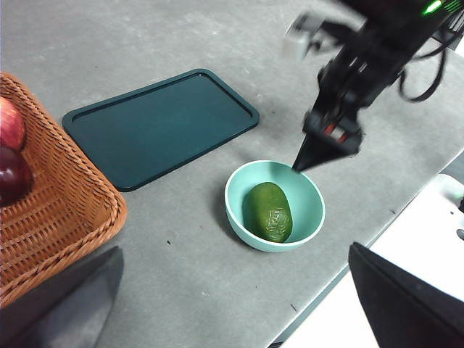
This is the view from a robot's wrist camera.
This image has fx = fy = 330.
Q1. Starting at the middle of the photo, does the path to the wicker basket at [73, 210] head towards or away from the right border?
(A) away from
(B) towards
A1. (A)

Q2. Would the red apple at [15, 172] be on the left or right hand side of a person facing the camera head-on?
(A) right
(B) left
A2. (A)

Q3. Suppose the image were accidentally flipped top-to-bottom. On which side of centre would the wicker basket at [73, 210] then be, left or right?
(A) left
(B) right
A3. (A)

